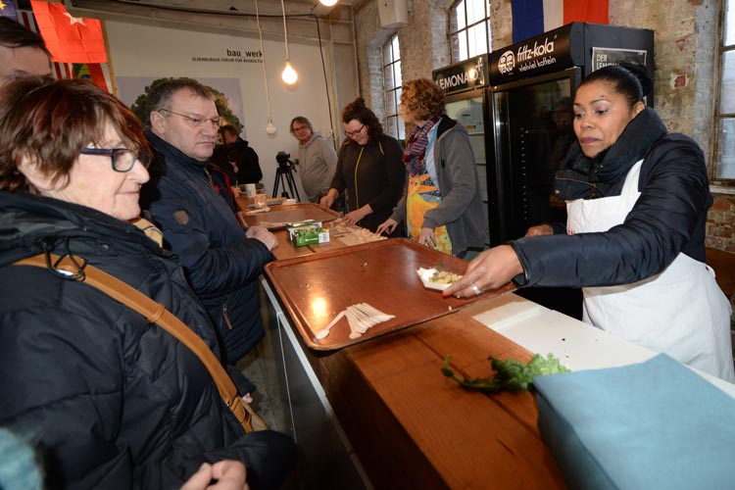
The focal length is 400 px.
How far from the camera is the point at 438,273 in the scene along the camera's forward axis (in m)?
1.59

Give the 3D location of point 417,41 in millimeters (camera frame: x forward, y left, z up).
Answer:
(6875, -872, 3512)

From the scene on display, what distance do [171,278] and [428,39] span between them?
667 cm

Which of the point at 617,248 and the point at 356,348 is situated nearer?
the point at 617,248

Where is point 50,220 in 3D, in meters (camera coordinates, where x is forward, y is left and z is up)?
(0.81, 0.64, 0.05)

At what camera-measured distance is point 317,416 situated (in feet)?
4.86

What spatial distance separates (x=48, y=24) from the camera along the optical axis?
6898mm

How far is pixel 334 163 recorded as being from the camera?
575cm

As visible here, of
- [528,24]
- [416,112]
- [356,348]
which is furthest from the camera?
[528,24]

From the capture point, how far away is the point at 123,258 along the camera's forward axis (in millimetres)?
954

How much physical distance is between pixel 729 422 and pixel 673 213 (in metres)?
0.65

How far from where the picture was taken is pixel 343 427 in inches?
48.1

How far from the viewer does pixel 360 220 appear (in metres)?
3.64

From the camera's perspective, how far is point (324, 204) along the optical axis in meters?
4.12

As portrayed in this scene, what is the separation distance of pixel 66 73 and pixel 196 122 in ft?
24.2

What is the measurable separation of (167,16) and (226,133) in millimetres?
2635

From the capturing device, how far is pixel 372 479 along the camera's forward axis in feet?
3.43

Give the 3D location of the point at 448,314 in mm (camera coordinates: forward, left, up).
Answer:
(1328, -270, -230)

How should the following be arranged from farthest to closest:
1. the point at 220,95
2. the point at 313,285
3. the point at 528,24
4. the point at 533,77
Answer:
the point at 220,95
the point at 528,24
the point at 533,77
the point at 313,285

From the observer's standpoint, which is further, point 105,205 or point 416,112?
point 416,112

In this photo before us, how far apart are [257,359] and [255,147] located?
6187mm

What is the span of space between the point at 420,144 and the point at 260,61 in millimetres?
7123

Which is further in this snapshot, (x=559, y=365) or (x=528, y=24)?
(x=528, y=24)
